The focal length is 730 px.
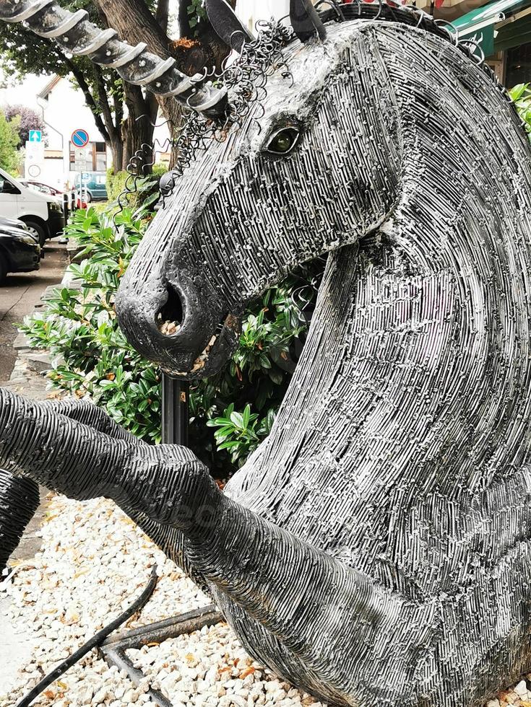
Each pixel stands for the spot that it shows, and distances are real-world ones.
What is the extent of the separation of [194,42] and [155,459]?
6324 mm

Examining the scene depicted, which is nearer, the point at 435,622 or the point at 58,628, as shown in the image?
the point at 435,622

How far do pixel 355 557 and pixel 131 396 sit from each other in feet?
7.69

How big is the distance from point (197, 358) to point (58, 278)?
12.7m

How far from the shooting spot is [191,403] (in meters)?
3.69

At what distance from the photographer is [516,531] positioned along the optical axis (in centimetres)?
173

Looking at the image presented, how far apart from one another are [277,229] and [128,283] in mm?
298

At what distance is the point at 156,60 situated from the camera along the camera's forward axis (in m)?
1.28

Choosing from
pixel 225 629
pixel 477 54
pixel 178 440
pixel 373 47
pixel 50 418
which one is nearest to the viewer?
pixel 50 418

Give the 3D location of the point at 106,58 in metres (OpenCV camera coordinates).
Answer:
(-0.27, -0.50, 1.22)

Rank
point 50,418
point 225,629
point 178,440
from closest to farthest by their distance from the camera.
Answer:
point 50,418 < point 225,629 < point 178,440

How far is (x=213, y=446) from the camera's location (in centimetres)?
382

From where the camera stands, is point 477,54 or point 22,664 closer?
point 477,54

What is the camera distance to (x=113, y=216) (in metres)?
3.97

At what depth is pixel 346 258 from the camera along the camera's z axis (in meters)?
1.59

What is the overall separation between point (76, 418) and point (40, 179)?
43949 millimetres

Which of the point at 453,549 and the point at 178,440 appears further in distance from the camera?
the point at 178,440

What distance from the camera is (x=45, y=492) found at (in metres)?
4.32

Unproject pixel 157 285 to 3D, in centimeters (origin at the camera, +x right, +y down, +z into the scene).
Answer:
(-20, -12, 131)

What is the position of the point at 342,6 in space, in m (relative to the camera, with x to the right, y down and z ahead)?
(0.16, -0.72, 1.51)

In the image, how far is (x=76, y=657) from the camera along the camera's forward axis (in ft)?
6.95

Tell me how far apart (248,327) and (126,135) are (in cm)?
1065

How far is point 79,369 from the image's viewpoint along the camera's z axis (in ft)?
14.2
